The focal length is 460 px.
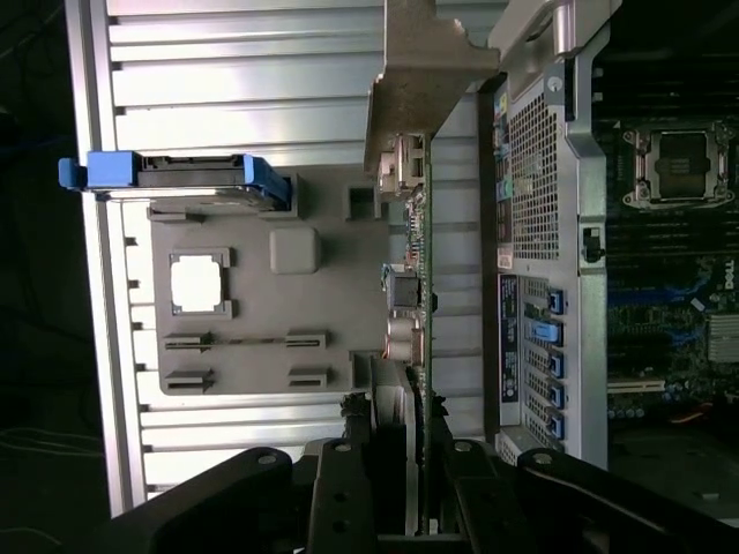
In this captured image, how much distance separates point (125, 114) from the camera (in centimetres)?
41.7

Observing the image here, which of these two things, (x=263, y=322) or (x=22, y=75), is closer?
(x=263, y=322)

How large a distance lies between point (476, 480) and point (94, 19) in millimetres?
505

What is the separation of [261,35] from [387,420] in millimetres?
398

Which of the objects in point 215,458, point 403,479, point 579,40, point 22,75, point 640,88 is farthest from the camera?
point 22,75

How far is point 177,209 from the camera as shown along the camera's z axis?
1.232ft

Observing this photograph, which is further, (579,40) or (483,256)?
(483,256)

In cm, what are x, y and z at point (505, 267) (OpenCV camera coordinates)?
(11.8, -1.3, 39.1)

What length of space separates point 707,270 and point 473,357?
0.226 meters

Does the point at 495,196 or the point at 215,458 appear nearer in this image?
the point at 495,196

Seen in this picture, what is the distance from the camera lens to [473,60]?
0.094 metres

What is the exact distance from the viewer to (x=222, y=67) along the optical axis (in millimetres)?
412

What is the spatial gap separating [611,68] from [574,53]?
6.74 inches

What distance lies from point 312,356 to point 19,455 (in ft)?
4.590

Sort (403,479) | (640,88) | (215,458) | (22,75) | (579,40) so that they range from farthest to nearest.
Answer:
(22,75), (215,458), (640,88), (579,40), (403,479)

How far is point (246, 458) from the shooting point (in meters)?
0.100

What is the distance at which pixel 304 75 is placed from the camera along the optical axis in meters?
0.412

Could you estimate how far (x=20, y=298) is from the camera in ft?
4.196

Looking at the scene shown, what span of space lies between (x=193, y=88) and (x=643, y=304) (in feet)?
1.502

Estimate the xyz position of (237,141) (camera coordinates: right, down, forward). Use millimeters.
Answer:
(-120, -130, 417)

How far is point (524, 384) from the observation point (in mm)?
408

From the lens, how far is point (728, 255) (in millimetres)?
410

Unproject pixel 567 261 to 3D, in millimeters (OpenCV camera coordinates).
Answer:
(120, -13, 273)
